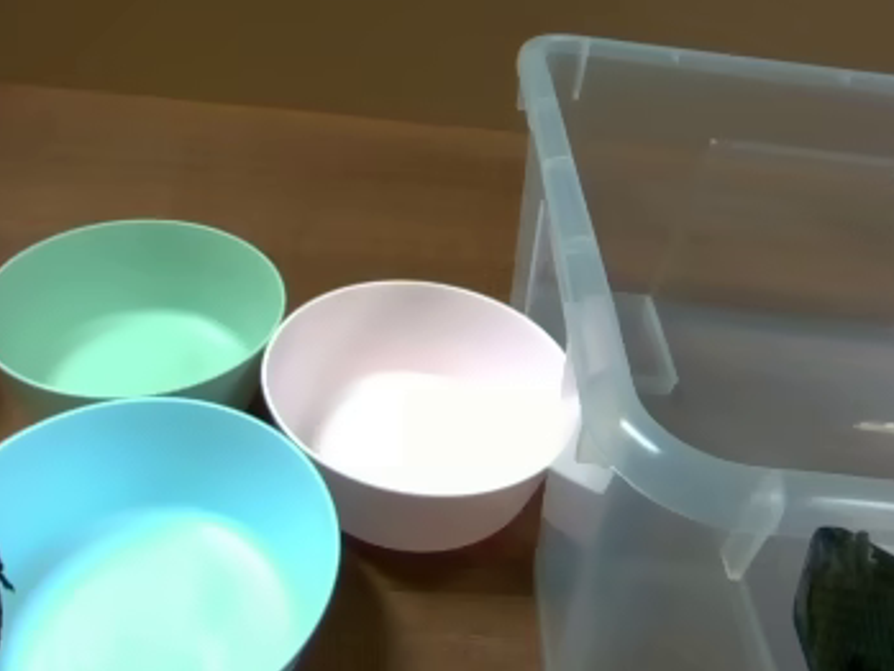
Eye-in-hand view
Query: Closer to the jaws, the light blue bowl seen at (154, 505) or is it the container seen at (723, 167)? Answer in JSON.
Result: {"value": "light blue bowl"}
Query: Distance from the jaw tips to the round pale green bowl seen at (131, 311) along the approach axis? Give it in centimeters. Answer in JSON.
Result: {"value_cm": 27.9}
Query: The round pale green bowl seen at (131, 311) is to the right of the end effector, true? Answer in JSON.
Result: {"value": false}
